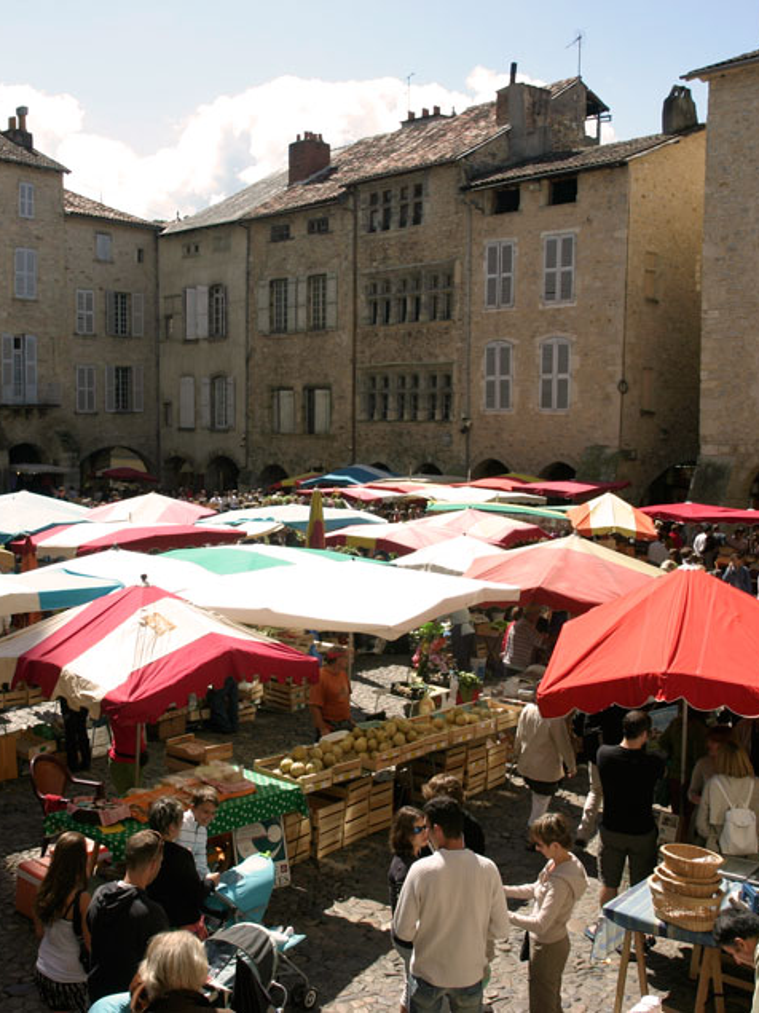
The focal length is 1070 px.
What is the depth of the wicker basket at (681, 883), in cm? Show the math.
Opposite edges: (650, 877), (721, 887)
Actual size ≈ 35.8 cm
Apparent size = √((721 − 650)² + (887 − 877)²) = 72 px
Distance = focal length × actual size / apparent size = 1070 × 35.8 / 72 = 532.0 cm
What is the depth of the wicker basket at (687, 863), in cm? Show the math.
Opposite edges: (660, 851), (722, 865)
Actual size ≈ 31.9 cm
Apparent size = √((722 − 660)² + (865 − 851)²) = 64 px
Distance = focal length × actual size / apparent size = 1070 × 31.9 / 64 = 533.3 cm
